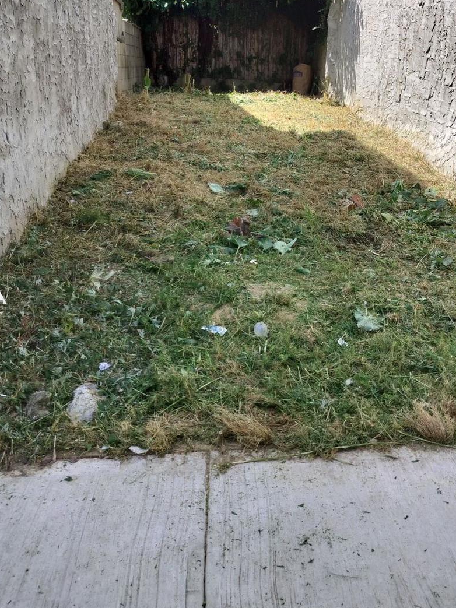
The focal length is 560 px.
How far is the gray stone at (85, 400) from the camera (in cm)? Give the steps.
Edges: (92, 383), (75, 424)
Physical size: about 16.9 cm
Size in pixels = sqrt((92 - 75)^2 + (424 - 383)^2) = 44 px
Distance from the camera = focal length * physical size / size in pixels = 560 * 16.9 / 44 = 215.1 cm
